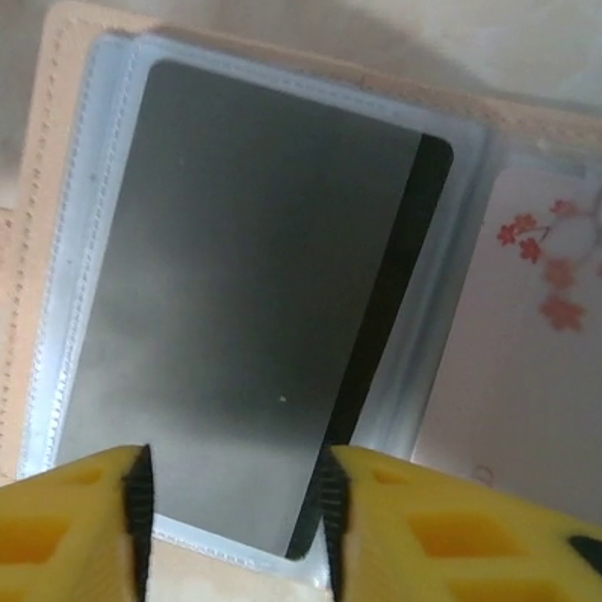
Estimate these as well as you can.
The page located at (567, 335) reaches the card holder located at (35, 214) after moving, by the camera's directions, 9.0 cm left, 2.0 cm up and 2.4 cm forward.
the on-screen vertical direction for getting the grey card located at (235, 306) to the card holder located at (35, 214) is up
Measured against the grey card located at (235, 306), the card holder located at (35, 214) falls to the left in the image.
